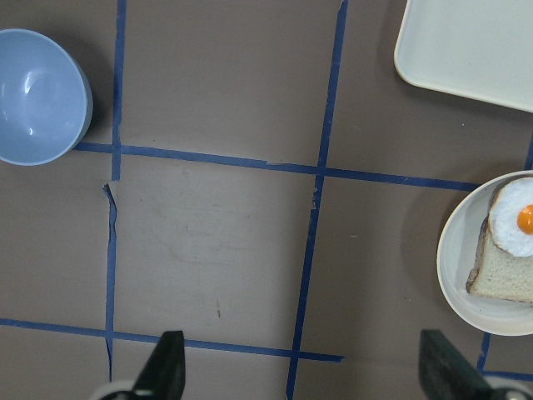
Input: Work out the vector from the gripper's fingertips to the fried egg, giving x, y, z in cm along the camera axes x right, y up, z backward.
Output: (25.9, 4.8, -27.1)
